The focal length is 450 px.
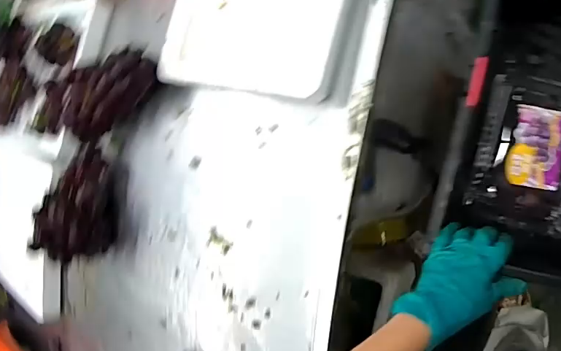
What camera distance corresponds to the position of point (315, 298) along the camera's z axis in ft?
1.749

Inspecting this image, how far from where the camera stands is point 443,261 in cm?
42.1

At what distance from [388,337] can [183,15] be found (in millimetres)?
550

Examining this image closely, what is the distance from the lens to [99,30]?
2.820 ft

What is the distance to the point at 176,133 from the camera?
2.290ft

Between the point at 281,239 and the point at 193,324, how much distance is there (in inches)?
8.69

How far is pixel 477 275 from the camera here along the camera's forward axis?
39.5 centimetres

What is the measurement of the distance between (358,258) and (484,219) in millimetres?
565

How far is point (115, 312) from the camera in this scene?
77.0cm

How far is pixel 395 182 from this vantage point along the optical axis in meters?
0.960

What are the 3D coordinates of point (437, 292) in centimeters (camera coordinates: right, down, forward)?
(14.1, 11.1, 39.0)

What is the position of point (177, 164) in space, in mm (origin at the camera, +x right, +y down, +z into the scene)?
(-165, -15, 693)

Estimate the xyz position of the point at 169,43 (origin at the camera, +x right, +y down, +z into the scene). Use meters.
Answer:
(-0.184, -0.196, 0.667)

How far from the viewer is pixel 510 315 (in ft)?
3.467

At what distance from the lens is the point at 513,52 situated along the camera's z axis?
0.609 m
